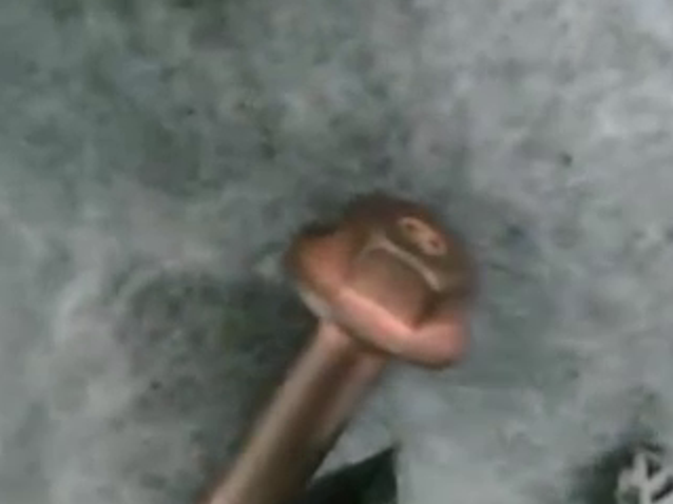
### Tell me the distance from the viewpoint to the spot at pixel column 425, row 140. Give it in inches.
4.1 in.

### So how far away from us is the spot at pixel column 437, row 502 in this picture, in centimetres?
12.3 cm.

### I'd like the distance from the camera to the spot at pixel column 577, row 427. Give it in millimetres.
117 mm.

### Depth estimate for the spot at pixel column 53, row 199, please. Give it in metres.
0.109 m.

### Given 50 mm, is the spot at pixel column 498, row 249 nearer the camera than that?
No.

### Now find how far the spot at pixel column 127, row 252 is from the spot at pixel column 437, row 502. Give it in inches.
2.0 in.

